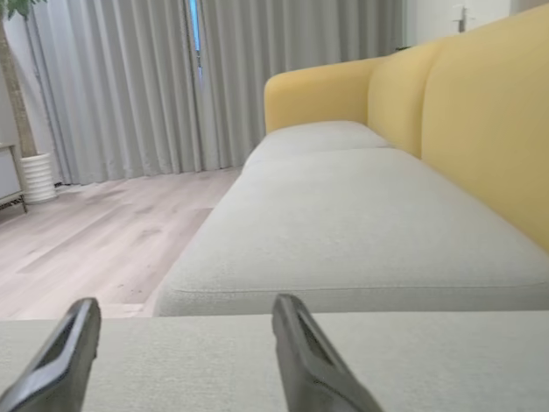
1. distance camera pixel (187, 143)
[1] 5.80 metres [2] 3.76 metres
2
2. Need to know if pixel (319, 103) is further from the camera than the pale wood plank floor at pixel (57, 249).
[1] No [2] Yes
2
3. Compute the norm of the vector from the pale wood plank floor at pixel (57, 249) to pixel (361, 166).
[1] 1.50 metres [2] 0.91 metres [3] 0.55 metres
1
4. Pixel (5, 171) is how far from the camera?
[1] 1.35 metres [2] 2.66 metres
2
5. What's the distance between pixel (1, 184) and pixel (5, 171)?
[1] 0.16 metres [2] 0.11 metres [3] 0.25 metres
2
6. For this image, determine the depth of pixel (1, 184).
[1] 1.21 metres [2] 5.60 metres [3] 0.56 metres [4] 2.61 metres
4
